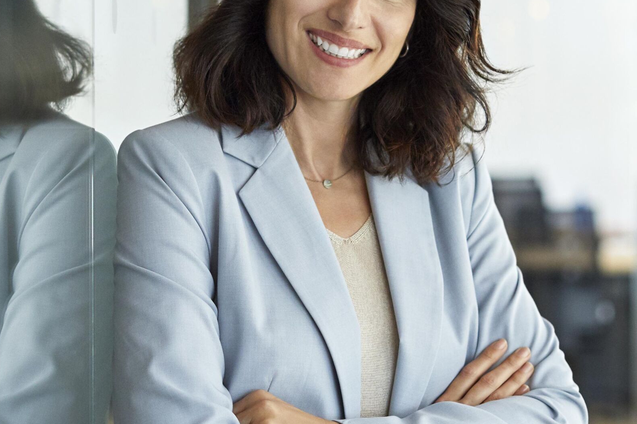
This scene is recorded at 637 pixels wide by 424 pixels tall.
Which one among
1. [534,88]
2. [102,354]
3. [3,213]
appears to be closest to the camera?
[3,213]

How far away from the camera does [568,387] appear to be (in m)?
1.49

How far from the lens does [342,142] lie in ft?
5.07

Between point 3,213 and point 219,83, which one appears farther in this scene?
point 219,83

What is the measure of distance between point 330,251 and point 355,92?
0.71 ft

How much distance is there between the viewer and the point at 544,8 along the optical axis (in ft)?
10.3

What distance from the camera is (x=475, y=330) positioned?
4.91 feet

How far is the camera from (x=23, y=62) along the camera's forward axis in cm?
119

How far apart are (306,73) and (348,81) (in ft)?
0.18

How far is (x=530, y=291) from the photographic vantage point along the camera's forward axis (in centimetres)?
332

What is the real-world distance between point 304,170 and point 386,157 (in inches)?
4.5

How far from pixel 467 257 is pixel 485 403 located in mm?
197

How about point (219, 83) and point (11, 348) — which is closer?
point (11, 348)

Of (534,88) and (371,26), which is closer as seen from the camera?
(371,26)

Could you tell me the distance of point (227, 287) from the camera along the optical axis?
4.40 ft

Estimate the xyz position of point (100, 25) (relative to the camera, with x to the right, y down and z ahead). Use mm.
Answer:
(-270, -231, 1369)

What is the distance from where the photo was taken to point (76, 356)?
132cm

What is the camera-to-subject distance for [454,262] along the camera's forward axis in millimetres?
1492

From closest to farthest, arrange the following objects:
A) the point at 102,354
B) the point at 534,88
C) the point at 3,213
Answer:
the point at 3,213
the point at 102,354
the point at 534,88

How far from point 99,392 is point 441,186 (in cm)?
53

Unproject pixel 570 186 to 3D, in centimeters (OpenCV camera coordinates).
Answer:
(75, -8, 332)

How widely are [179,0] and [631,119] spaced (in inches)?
73.5

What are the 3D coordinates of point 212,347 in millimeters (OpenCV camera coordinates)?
(-123, 157, 1294)
